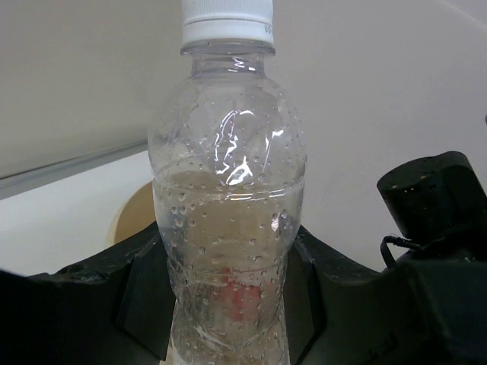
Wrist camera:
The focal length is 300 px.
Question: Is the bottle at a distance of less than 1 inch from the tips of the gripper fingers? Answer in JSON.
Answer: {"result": false}

